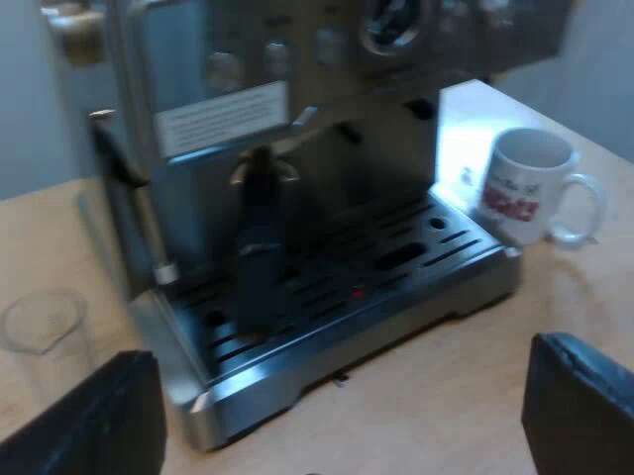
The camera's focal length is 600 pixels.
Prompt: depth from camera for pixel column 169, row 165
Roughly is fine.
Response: 0.31 metres

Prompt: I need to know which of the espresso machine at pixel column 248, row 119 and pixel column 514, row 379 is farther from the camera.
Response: Pixel column 514, row 379

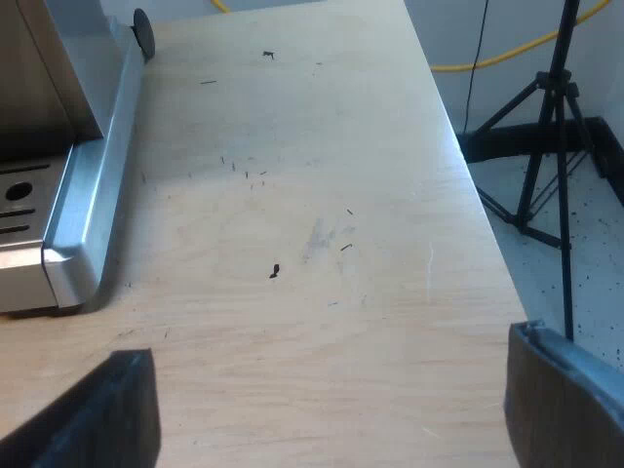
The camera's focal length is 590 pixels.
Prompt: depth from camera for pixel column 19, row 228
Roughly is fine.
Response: 0.40 metres

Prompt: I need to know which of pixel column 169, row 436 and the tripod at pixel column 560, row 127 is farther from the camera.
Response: The tripod at pixel column 560, row 127

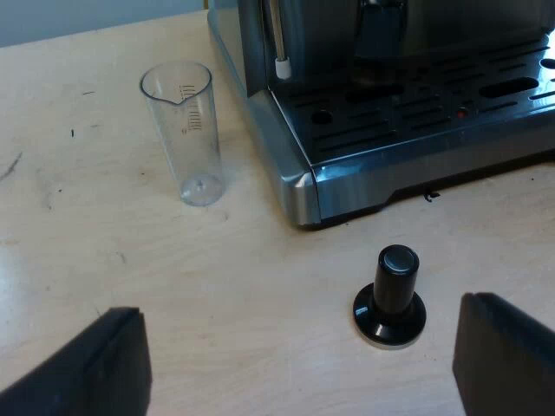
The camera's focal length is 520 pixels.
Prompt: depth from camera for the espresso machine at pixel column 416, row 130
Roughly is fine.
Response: 0.42 metres

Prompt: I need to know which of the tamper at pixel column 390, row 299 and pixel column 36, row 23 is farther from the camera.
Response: Pixel column 36, row 23

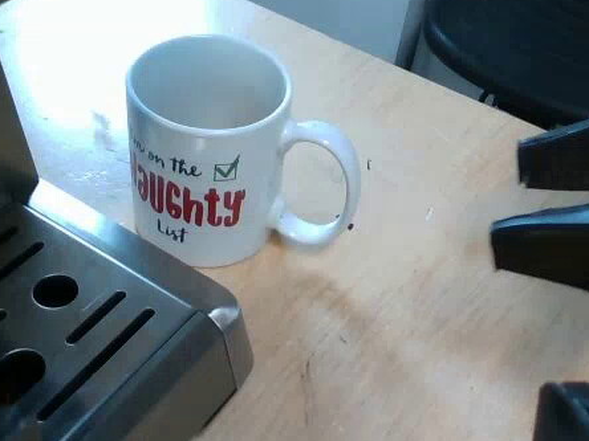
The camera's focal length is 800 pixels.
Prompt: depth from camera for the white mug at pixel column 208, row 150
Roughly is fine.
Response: 0.37 metres

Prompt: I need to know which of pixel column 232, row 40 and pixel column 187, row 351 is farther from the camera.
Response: Pixel column 232, row 40

